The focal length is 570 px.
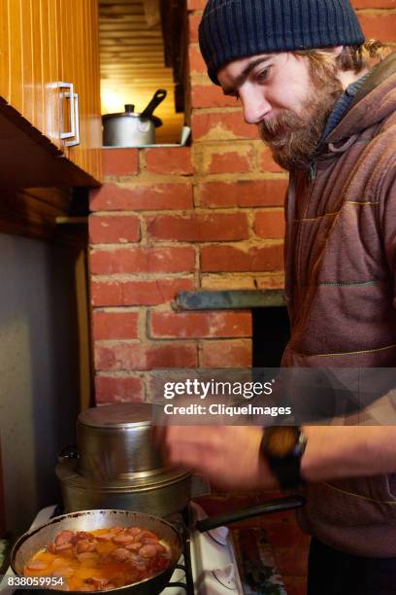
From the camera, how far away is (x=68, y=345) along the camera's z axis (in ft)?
6.97

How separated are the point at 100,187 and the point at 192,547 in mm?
762

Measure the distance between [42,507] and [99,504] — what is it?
3.02 feet

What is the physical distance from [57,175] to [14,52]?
529mm

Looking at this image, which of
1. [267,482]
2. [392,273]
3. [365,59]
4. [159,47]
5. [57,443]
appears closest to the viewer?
[267,482]

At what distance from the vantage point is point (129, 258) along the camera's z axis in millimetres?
1278

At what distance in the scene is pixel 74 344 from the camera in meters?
2.21

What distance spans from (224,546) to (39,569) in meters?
0.33

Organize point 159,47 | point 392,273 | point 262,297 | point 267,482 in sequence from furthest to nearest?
point 159,47 → point 262,297 → point 392,273 → point 267,482

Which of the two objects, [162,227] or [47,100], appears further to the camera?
[162,227]

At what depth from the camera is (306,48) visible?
2.70 ft

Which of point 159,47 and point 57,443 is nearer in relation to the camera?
point 57,443

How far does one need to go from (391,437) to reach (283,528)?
36.3 inches

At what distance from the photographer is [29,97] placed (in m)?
0.69

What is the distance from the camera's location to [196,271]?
1.28 meters

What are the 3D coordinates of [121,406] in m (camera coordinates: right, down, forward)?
(-0.14, 0.20, 1.04)

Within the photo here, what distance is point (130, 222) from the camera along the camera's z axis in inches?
50.3

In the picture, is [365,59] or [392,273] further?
[365,59]

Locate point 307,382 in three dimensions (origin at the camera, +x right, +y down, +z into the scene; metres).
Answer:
(0.14, 0.11, 0.75)

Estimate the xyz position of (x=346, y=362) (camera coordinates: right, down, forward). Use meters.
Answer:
(0.19, 0.08, 0.73)

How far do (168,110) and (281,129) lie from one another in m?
3.04

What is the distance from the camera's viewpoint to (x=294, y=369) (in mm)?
778

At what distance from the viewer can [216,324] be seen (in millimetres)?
1273
